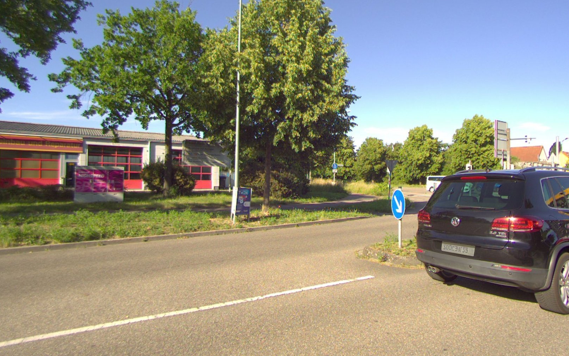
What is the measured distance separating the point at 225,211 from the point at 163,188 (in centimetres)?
741

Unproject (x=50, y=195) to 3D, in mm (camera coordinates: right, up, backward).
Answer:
(-11359, -804, -17521)

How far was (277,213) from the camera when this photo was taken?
44.2 feet

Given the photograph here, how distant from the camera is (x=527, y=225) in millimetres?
3727

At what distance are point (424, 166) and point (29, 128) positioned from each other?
6232 cm

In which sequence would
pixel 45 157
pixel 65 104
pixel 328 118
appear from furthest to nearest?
1. pixel 45 157
2. pixel 65 104
3. pixel 328 118

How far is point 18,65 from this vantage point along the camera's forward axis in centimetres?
948

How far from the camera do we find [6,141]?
25.3m

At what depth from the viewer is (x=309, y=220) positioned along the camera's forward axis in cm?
1281

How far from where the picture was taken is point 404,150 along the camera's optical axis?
68.5 m

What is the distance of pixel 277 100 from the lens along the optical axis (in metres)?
12.9

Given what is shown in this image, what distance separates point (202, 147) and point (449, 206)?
20.2 m

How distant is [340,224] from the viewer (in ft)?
38.9

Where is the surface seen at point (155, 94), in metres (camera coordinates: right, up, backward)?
(-7.51, 4.72, -20.68)

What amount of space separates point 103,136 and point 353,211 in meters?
22.2

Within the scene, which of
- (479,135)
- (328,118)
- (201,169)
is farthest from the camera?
(479,135)

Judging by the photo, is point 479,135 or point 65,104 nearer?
point 65,104

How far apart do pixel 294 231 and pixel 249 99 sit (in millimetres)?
5075

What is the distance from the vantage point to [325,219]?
13387mm

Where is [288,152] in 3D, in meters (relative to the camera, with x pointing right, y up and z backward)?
(0.19, 1.07, -15.38)

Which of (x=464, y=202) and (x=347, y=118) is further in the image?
(x=347, y=118)

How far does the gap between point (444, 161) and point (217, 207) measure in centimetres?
6254

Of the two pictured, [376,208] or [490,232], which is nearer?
[490,232]
